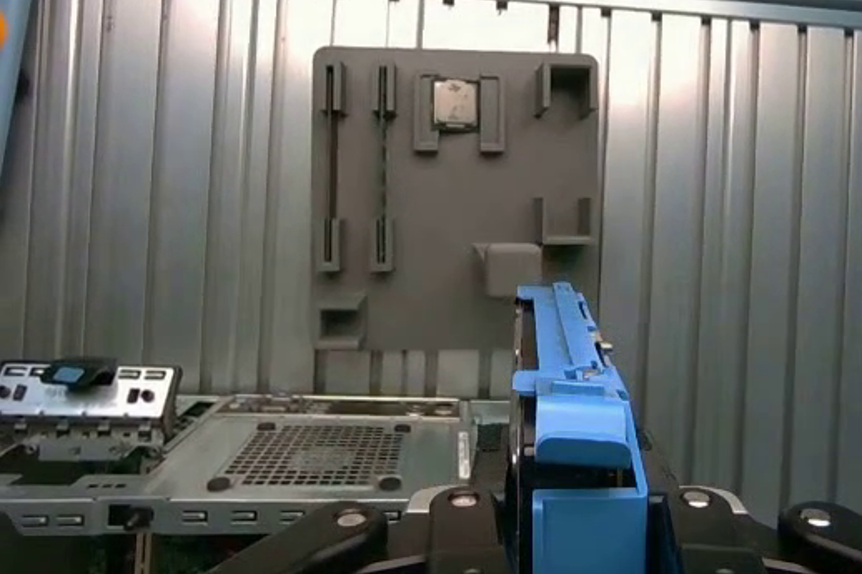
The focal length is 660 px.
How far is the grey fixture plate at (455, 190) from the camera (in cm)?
47.9
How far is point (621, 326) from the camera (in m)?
0.502
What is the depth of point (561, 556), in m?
0.109
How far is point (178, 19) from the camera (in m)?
0.469
